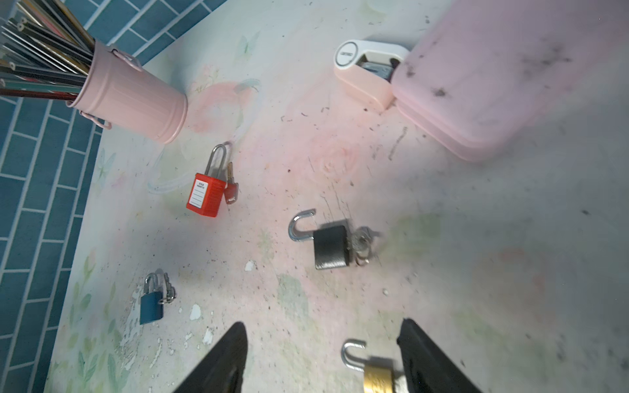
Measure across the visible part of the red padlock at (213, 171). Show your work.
Physical size ~ 9.7 cm
Edge pixels: (200, 214), (222, 144)
Size in the image = sqrt((222 - 200)**2 + (214 - 144)**2) = 73 px
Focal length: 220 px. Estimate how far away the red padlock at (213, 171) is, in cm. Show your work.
Distance from the camera = focal length * physical size / size in the image = 220 * 9.7 / 73 = 29.2 cm
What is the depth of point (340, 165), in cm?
20.7
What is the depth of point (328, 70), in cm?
23.6
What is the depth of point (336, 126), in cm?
21.7
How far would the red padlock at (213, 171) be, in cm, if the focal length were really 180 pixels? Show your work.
Distance from the camera = focal length * physical size / size in the image = 180 * 9.7 / 73 = 23.9 cm
